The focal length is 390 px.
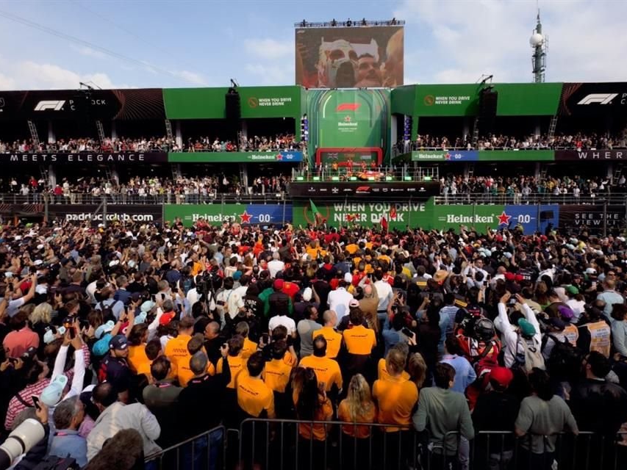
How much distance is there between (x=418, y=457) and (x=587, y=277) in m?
6.88

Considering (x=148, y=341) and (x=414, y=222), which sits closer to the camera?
(x=148, y=341)

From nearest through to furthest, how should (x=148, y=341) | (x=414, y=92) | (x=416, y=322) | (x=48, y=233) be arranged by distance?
(x=148, y=341), (x=416, y=322), (x=48, y=233), (x=414, y=92)

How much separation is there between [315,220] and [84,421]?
64.5 feet

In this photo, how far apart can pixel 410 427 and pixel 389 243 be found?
32.1ft

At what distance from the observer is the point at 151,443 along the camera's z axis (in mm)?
3877

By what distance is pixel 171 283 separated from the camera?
8628mm

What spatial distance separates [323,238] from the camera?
15877 mm

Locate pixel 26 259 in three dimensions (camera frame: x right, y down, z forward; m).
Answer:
(-7.41, 0.63, 9.93)

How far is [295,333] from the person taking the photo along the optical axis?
612 centimetres

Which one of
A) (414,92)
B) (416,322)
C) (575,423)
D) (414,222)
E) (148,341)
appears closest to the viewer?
(575,423)

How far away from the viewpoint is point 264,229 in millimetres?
20624

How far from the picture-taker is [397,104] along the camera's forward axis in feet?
104

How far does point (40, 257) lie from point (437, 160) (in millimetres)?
25220

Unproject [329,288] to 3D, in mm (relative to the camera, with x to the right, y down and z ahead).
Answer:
(332, 1101, 8129)

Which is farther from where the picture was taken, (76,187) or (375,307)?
(76,187)

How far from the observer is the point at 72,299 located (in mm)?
6923

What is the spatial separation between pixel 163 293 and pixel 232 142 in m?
25.8

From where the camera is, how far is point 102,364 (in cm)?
466

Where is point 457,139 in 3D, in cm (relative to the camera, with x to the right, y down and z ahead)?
(1082, -716, 2984)

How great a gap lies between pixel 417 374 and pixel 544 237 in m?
14.0

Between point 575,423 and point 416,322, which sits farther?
point 416,322

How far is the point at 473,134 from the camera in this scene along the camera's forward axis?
31.0m
